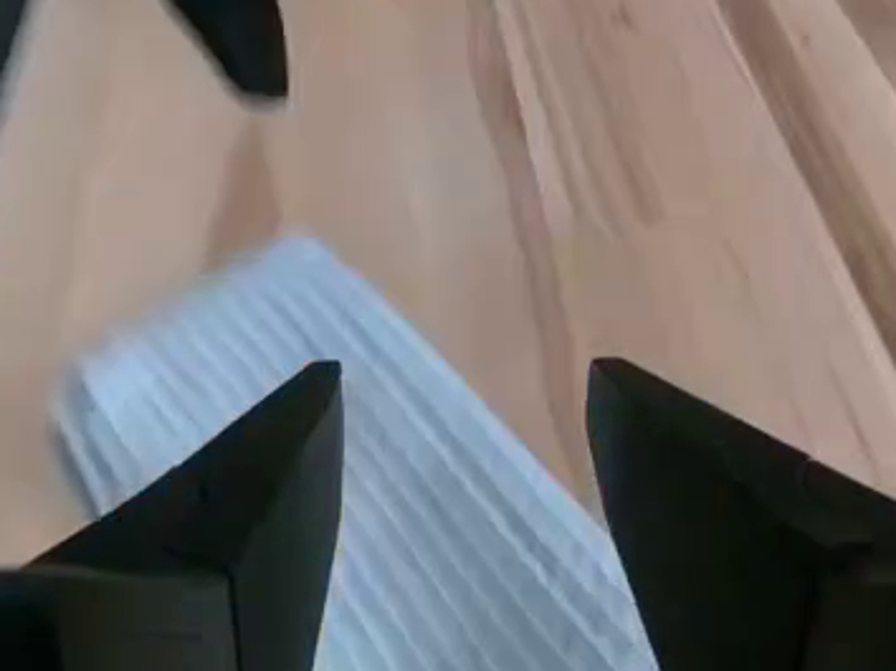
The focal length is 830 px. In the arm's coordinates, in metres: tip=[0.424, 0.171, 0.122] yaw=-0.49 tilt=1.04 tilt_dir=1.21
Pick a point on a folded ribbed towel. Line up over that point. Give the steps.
Folded ribbed towel: pixel (186, 363)
Going straight down, the gripper lands at: (536, 631)
Error right in the picture ≈ -0.101 m
Error up in the picture ≈ 0.082 m
Picture right, in the arm's axes = (cos(yaw), sin(yaw)) = (cos(-0.49), sin(-0.49)) = (0.882, -0.471)
Picture up, in the arm's axes = (-sin(yaw), cos(yaw)) = (0.471, 0.882)
Move = error right × picture right + error up × picture up = -0.101 × (0.882, -0.471) + 0.082 × (0.471, 0.882) = (-0.050, 0.120) m
Target = tip + move = (0.424, 0.171) + (-0.050, 0.120) = (0.374, 0.291) m
Length of the move = √((-0.050)² + 0.120²) = 0.130 m
Already lined up (within 0.02 m)? 0.130 ≥ 0.02, so no
